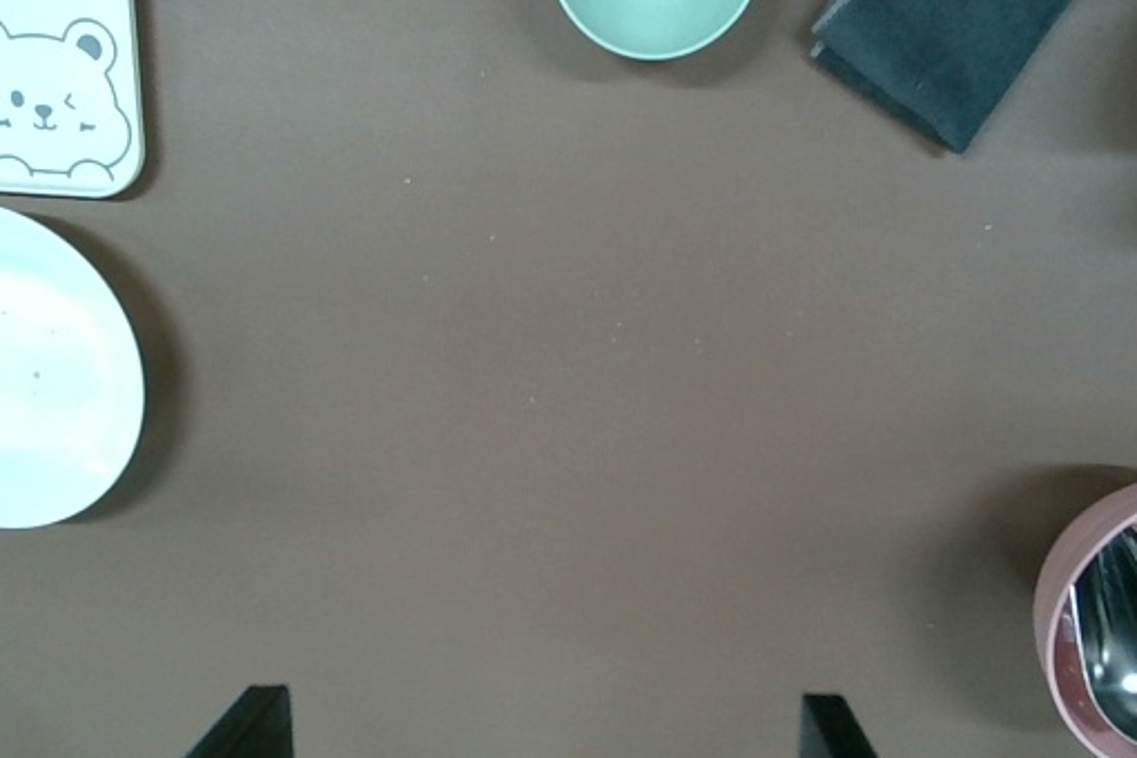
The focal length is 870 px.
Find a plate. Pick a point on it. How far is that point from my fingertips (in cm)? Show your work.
Where the fingertips would meet: pixel (553, 712), depth ≈ 16.4 cm
Plate: pixel (16, 366), depth ≈ 60.8 cm
Forward = object depth - fingertip depth = 60.8 - 16.4 = 44.4 cm
Right of the fingertips ≈ -41.1 cm
Down from the fingertips ≈ -8.2 cm
Total distance = √(forward² + right² + down²) = √(44.4² + (-41.1)² + (-8.2)²) = 61.1 cm
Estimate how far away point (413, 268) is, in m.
0.575
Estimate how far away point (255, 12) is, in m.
0.544
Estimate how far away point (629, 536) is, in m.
0.608
